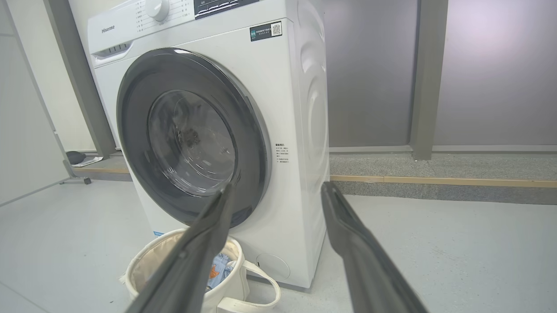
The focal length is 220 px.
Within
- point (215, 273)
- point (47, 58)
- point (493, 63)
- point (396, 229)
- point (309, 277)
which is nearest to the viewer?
point (215, 273)

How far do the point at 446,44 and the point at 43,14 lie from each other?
2.970 m

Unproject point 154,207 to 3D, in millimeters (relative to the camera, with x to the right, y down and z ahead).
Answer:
(-432, 177, 753)

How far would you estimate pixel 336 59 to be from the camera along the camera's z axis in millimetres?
1313

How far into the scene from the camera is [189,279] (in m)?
0.064

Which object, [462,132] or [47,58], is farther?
[47,58]

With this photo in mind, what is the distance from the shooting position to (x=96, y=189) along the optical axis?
162.6 cm

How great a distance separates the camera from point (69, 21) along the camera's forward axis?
67.72 inches

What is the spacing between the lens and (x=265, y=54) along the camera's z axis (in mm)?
440

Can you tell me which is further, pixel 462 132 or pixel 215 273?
pixel 462 132

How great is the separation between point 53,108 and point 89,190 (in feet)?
3.576

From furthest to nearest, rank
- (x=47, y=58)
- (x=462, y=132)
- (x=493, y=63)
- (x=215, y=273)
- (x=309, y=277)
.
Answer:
(x=47, y=58) → (x=462, y=132) → (x=493, y=63) → (x=309, y=277) → (x=215, y=273)

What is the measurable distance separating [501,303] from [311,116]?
71.1 cm

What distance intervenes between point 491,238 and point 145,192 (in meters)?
1.243

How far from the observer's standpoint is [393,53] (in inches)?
47.91

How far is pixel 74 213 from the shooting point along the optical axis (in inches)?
50.93

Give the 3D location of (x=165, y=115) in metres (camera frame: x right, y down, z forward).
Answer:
(-0.321, -0.116, 0.612)

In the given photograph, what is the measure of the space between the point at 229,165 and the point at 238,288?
1.028 feet

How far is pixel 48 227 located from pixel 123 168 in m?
0.603

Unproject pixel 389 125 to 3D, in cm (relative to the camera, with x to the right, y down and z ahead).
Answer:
(68.2, -19.3, 134.6)

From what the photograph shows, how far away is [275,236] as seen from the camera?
0.602m

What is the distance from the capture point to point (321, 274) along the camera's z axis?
71.2 centimetres

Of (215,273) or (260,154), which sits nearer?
(260,154)
